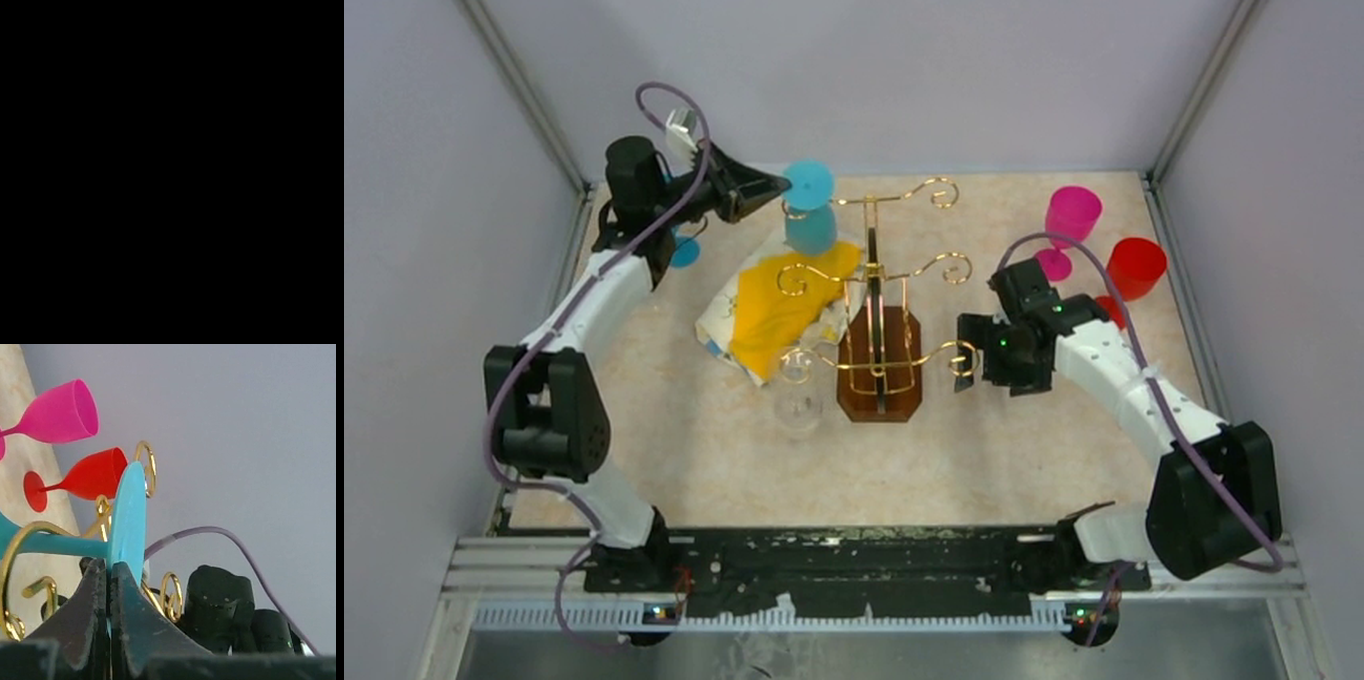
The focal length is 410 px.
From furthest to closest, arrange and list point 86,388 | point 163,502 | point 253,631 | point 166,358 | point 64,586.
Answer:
point 163,502 → point 166,358 → point 64,586 → point 86,388 → point 253,631

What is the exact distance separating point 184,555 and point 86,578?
30.47 inches

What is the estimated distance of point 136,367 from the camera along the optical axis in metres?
0.80

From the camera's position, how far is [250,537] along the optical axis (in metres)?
0.85

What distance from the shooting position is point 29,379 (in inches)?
30.15

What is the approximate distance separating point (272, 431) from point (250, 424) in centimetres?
4.2

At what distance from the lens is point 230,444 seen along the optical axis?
0.81 metres

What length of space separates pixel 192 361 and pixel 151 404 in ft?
0.36

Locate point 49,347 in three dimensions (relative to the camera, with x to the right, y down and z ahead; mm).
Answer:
(-239, -334, 809)

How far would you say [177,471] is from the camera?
0.84 metres

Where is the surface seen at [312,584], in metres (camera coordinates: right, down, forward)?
(0.283, 0.143, 0.858)

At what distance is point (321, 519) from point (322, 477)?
0.08 meters

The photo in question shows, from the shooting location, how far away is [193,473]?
2.741 feet

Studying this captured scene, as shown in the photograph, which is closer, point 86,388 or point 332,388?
point 86,388

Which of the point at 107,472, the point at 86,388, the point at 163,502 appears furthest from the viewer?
the point at 163,502

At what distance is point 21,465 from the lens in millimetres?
674

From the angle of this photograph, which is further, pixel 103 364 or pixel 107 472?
pixel 103 364

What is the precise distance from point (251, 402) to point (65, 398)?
0.38m

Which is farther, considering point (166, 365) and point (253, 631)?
point (166, 365)

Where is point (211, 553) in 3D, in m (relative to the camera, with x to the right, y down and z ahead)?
(0.088, 0.087, 0.876)

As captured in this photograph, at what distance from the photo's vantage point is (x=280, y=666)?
0.03 metres

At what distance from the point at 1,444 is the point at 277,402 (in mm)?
492

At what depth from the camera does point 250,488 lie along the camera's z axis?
2.711 ft
